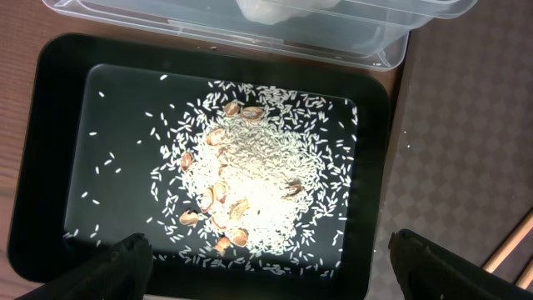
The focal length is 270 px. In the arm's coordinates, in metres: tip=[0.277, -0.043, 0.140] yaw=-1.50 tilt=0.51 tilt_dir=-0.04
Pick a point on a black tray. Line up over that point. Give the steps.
Black tray: at (43, 257)
Spot straight below the gripper: (256, 197)
Gap right in the image ≈ -0.171 m
Gap up in the image ≈ -0.047 m
Image right, in the arm's axes = (cos(yaw), sin(yaw)) = (cos(-1.50), sin(-1.50)) = (0.071, -0.997)
Image up, in the arm's axes = (-sin(yaw), cos(yaw)) = (0.997, 0.071)
Move = gap right · image right + gap up · image up = -0.171 · (0.071, -0.997) + (-0.047) · (0.997, 0.071) = (-0.059, 0.167) m
New position = tip + move = (0.277, -0.043) + (-0.059, 0.167) = (0.218, 0.124) m
Distance to move = √((-0.059)² + 0.167²) = 0.177 m
Already lined up (within 0.02 m)? 0.177 ≥ 0.02, so no
